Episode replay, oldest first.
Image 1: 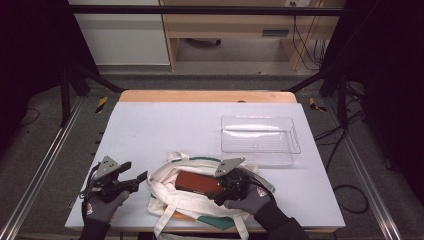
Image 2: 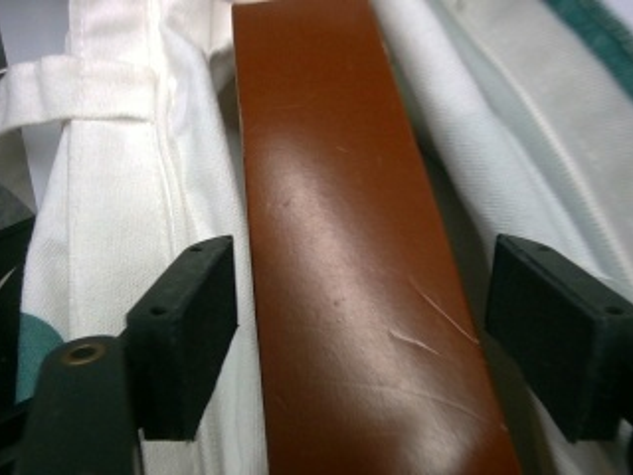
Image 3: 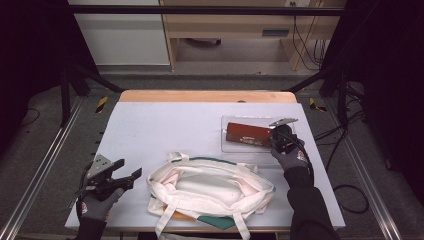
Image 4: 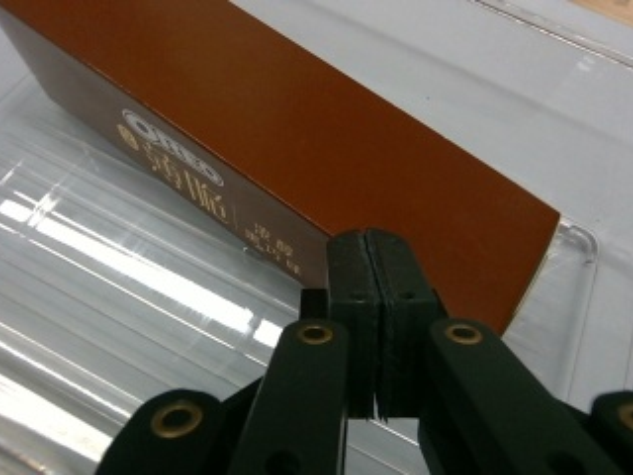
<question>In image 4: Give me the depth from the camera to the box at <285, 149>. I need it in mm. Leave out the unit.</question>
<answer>99</answer>
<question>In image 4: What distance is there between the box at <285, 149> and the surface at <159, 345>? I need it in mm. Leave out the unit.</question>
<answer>91</answer>
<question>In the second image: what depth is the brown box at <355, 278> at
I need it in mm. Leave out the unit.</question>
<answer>103</answer>
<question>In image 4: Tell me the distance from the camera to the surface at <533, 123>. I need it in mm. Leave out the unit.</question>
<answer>207</answer>
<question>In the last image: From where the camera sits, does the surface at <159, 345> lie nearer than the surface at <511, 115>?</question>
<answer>yes</answer>
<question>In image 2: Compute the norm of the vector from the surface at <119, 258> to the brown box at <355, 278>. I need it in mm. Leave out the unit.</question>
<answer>69</answer>
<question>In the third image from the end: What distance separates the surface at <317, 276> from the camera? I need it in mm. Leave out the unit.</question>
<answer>104</answer>
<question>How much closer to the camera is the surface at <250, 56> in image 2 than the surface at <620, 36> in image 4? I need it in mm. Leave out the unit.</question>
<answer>116</answer>
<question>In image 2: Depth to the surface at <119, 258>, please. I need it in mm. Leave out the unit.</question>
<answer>124</answer>
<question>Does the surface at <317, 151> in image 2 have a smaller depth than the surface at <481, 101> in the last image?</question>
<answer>yes</answer>
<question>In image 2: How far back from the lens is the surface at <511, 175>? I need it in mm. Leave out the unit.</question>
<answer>110</answer>
